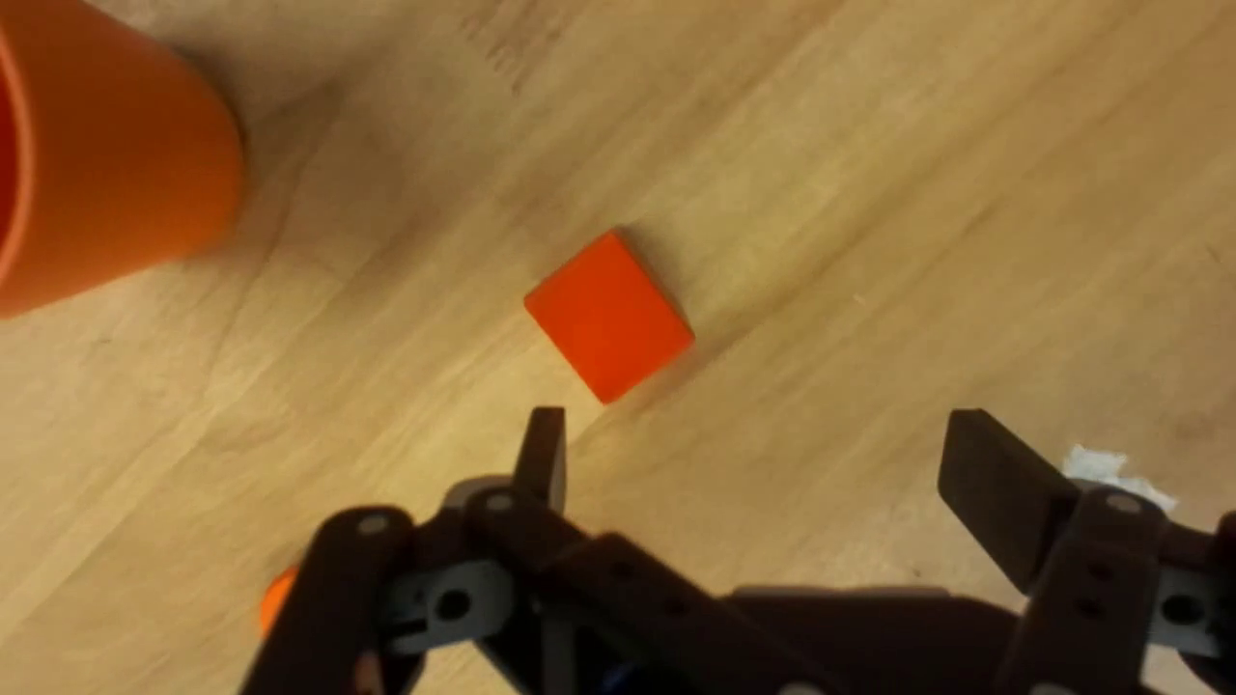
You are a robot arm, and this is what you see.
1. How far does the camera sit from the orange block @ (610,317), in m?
Around 0.166 metres.
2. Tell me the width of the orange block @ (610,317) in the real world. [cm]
2.8 centimetres, roughly.
